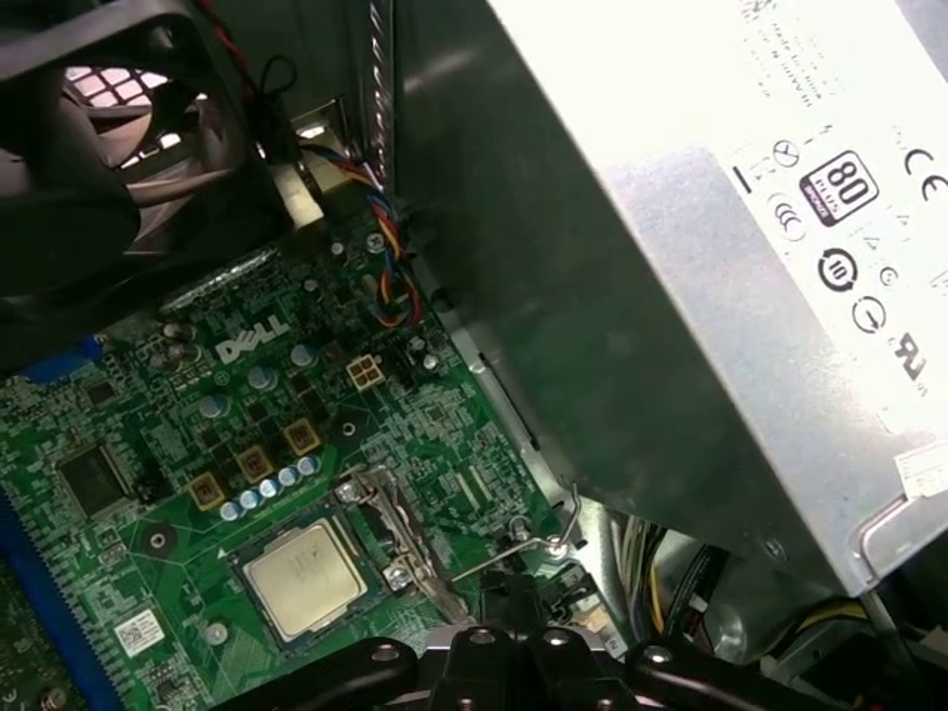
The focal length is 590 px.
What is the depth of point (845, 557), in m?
0.083
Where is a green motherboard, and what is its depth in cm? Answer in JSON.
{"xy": [182, 477], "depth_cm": 20.5}
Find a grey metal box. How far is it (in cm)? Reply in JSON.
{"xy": [673, 356], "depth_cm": 9.3}
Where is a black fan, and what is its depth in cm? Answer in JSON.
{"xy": [113, 218], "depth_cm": 11.9}
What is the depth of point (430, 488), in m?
0.217
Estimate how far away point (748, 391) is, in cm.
8.4
